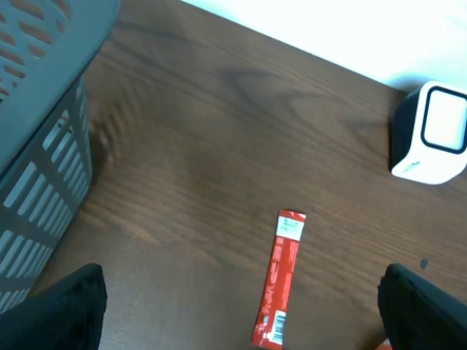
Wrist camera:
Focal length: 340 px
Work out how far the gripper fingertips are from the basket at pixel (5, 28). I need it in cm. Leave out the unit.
26
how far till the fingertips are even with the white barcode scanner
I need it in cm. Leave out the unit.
36
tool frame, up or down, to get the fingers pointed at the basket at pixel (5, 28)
up
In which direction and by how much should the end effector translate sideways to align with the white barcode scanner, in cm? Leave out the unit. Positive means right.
+25
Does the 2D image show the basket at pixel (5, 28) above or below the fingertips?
above
